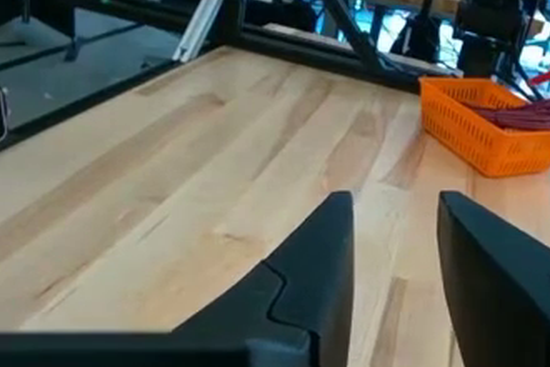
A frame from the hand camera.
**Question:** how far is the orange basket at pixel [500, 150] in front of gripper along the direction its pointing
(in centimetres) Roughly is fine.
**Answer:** 40 cm

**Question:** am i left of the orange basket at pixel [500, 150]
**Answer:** yes

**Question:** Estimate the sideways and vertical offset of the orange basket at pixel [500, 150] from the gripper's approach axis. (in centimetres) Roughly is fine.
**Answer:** right: 13 cm; down: 15 cm

